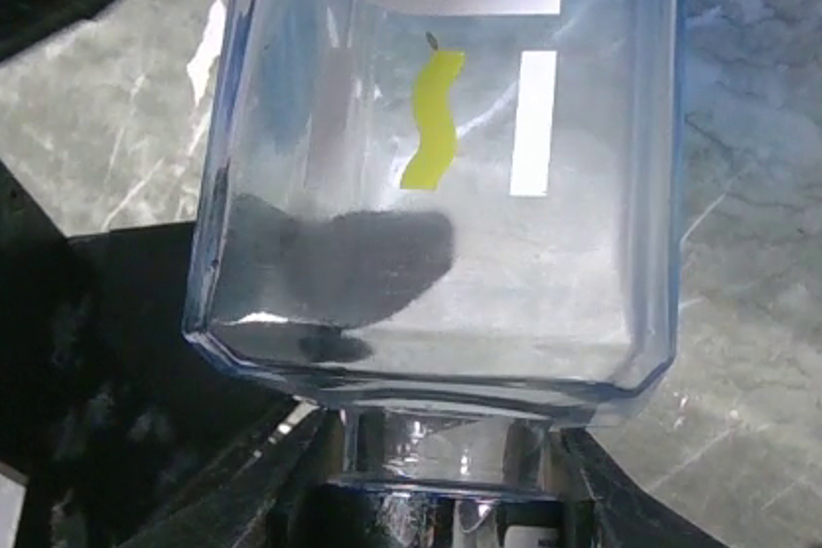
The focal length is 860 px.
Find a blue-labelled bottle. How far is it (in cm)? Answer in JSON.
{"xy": [436, 257], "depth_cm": 9.1}
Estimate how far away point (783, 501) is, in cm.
25.3
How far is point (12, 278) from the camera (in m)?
0.15
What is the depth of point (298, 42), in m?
0.10
